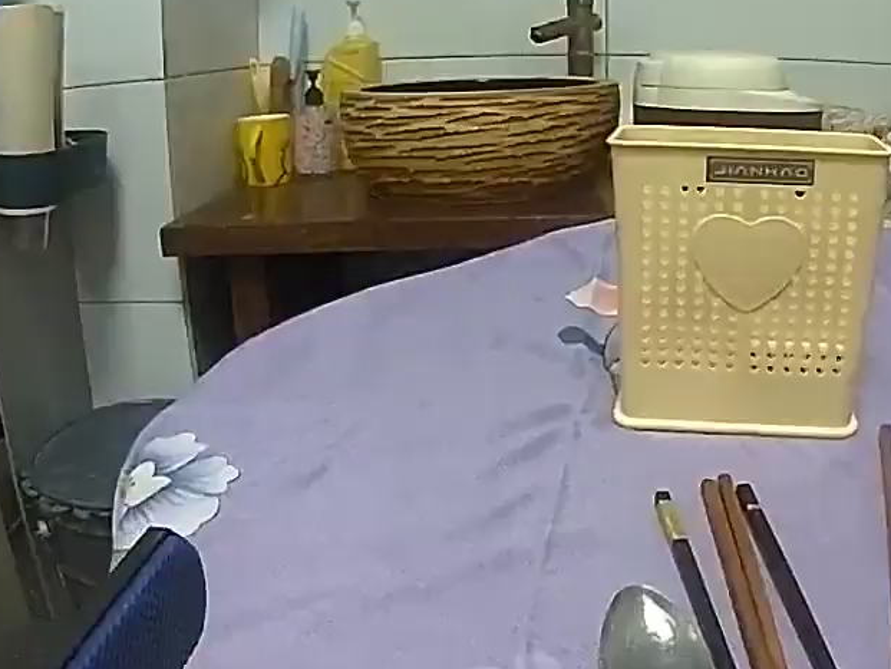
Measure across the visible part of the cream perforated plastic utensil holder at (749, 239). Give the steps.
Actual span ≈ 13.0 cm
Opposite edges: (618, 275), (870, 286)
Span in pixels = sqrt((870 - 618)^2 + (286 - 275)^2) = 252 px
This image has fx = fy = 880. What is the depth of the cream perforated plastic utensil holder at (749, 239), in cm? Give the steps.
Depth = focal length * actual span / span in pixels = 880 * 13.0 / 252 = 45.4 cm
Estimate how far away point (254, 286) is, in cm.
106.4
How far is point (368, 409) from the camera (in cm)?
49.1
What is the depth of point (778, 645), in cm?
28.7
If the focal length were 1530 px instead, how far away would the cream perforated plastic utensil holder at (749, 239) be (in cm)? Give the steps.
Depth = focal length * actual span / span in pixels = 1530 * 13.0 / 252 = 78.9 cm
